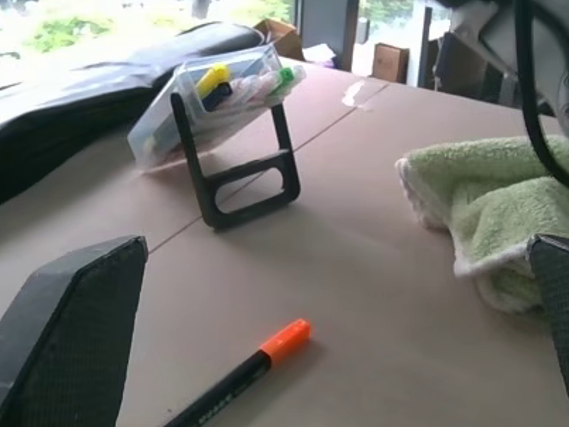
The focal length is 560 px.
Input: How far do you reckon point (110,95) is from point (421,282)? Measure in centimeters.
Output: ~28.9 cm
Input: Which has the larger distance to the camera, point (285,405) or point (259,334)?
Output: point (259,334)
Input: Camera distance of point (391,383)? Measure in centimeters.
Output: ~25.9 cm
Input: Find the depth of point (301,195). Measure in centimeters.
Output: ~41.3 cm
